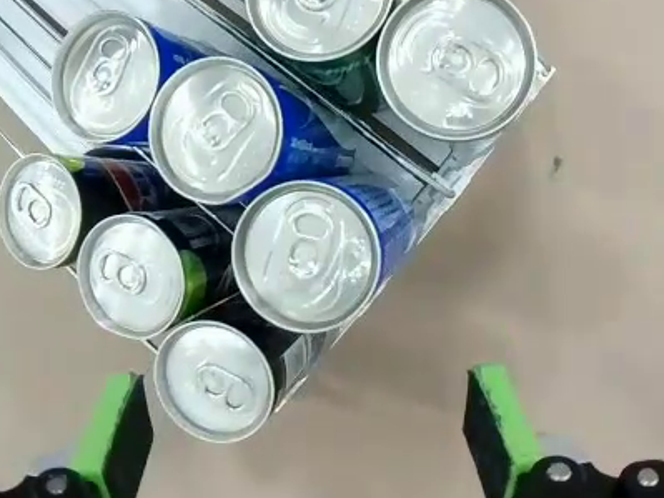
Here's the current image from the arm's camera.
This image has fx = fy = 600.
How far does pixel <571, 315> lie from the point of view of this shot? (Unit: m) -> That's 0.321 metres.
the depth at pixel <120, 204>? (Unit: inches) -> Close to 10.4 inches.
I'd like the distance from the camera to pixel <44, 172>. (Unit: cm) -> Its depth is about 24.5 centimetres.
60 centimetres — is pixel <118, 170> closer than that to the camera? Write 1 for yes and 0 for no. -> 1
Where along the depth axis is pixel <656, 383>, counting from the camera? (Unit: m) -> I'd estimate 0.314 metres.
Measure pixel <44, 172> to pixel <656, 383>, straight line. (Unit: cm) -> approx 34.7 centimetres
